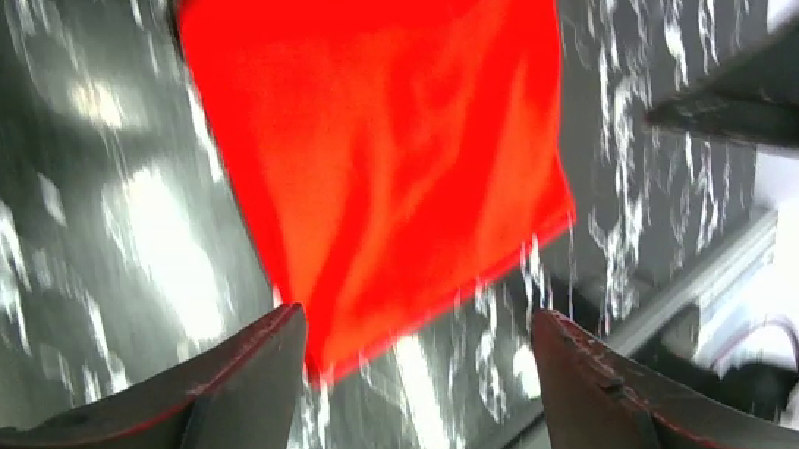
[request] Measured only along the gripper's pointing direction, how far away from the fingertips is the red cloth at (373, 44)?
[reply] 7.1 in
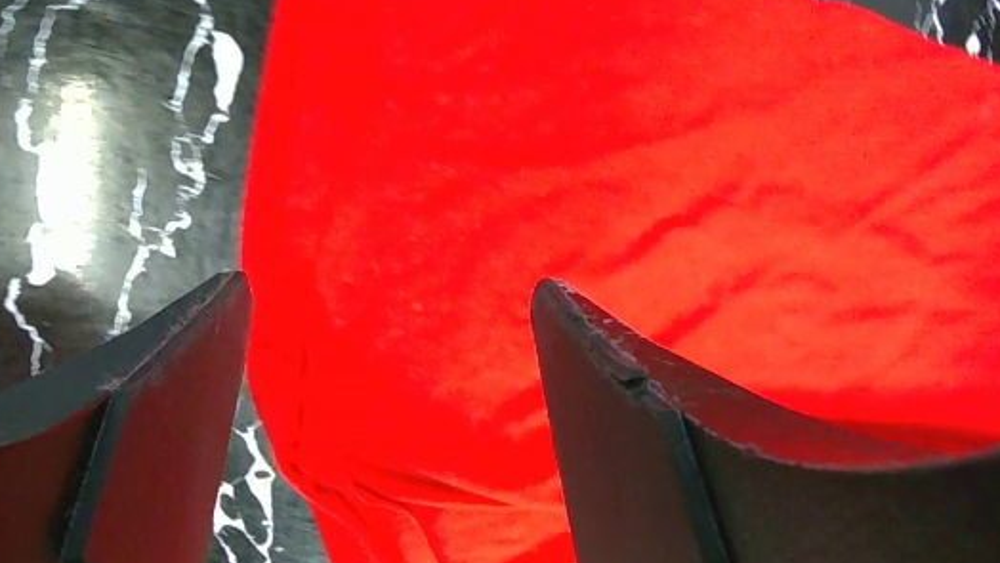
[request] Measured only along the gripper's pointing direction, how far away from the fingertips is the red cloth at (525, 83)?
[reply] 5.5 in
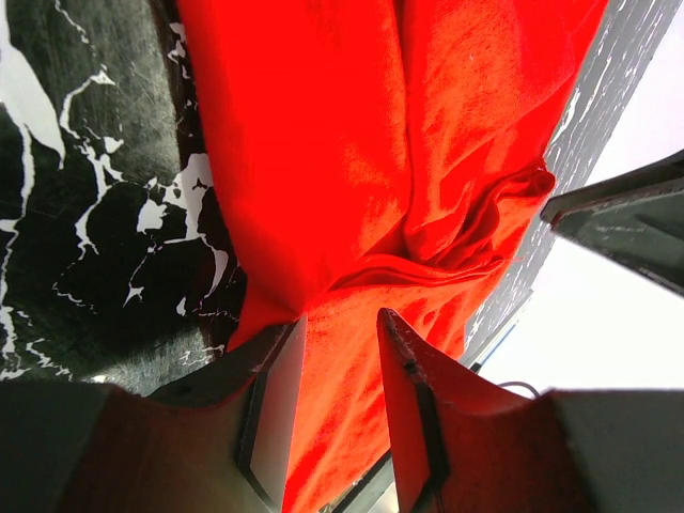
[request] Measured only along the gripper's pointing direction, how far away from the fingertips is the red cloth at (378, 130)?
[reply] 1.0 in
